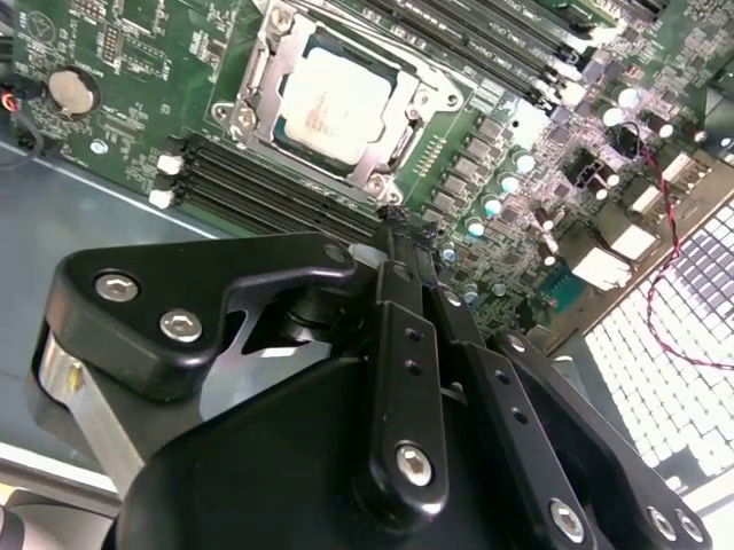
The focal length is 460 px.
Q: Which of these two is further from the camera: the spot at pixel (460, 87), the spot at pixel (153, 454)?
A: spot at pixel (460, 87)
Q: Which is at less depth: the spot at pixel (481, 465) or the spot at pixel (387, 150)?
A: spot at pixel (481, 465)
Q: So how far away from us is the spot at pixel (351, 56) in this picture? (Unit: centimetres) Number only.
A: 19.5
